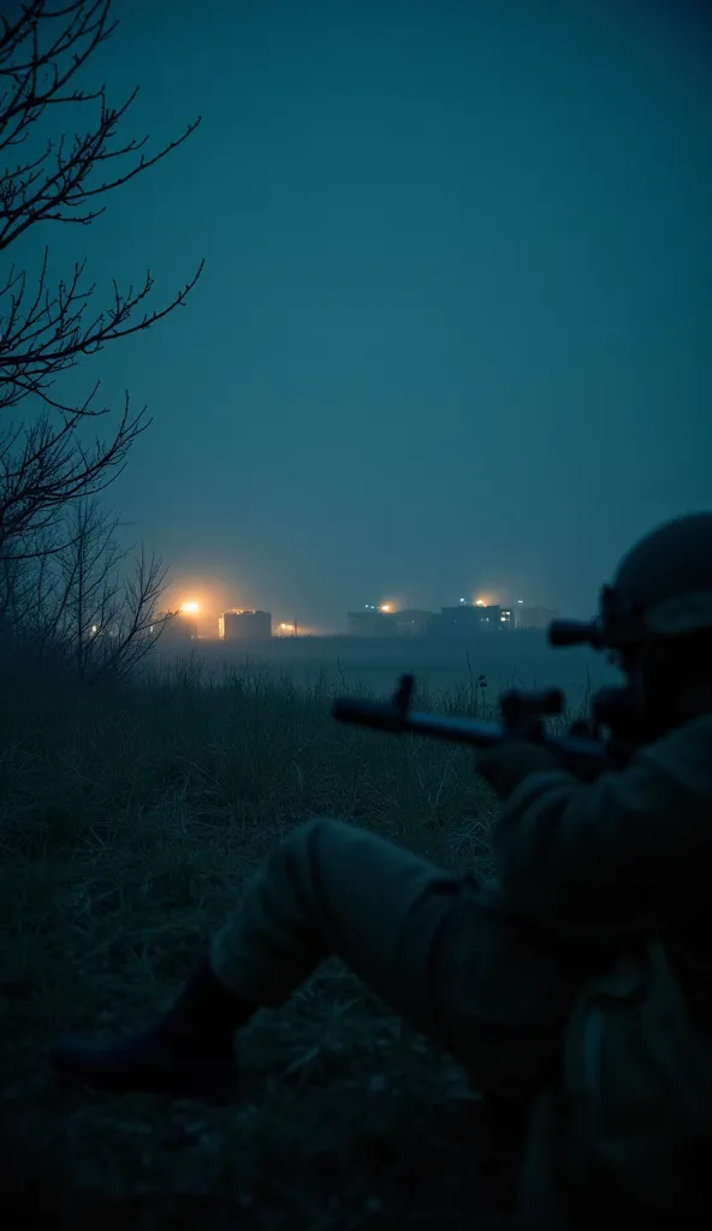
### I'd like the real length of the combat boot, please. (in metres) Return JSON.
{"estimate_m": 0.31}

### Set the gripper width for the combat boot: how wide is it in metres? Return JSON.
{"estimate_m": 0.12}

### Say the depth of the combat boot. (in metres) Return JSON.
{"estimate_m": 1.30}

